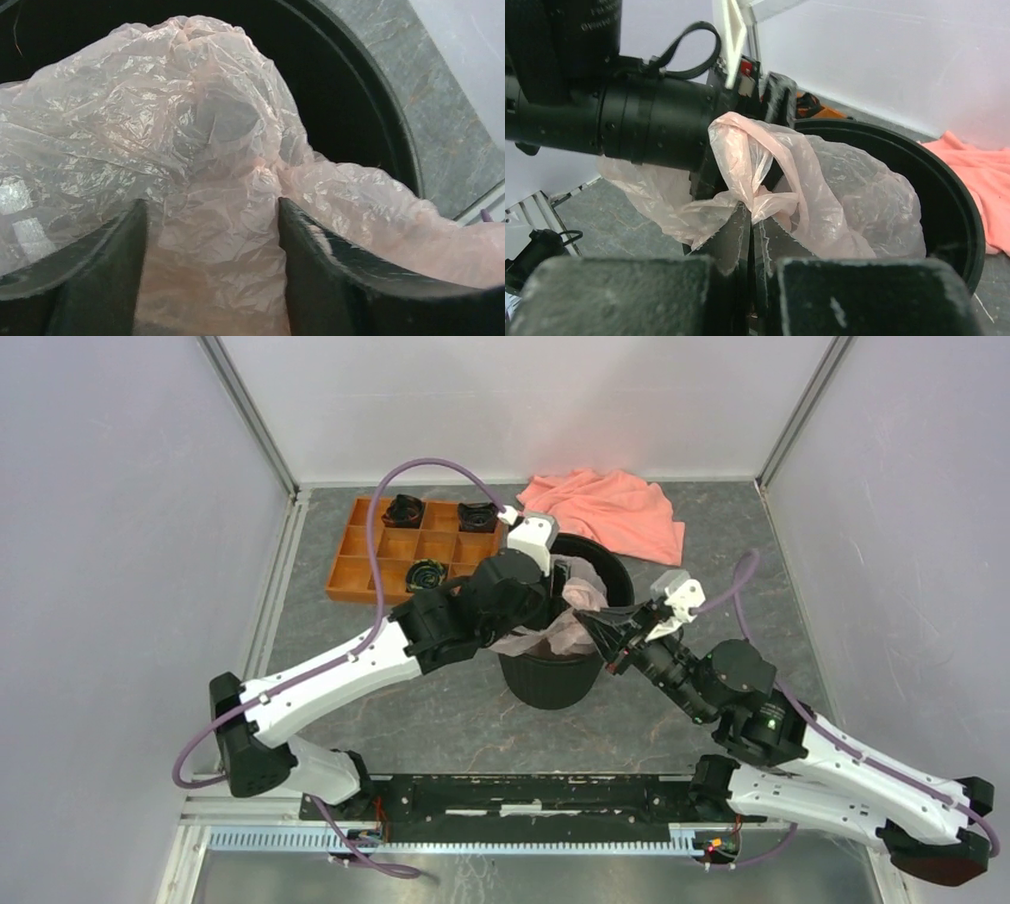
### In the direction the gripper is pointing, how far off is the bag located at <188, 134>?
1.5 cm.

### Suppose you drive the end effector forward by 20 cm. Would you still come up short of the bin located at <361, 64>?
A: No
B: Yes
A

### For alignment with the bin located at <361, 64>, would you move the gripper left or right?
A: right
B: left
A

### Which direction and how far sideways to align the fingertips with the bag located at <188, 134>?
0.8 cm left.

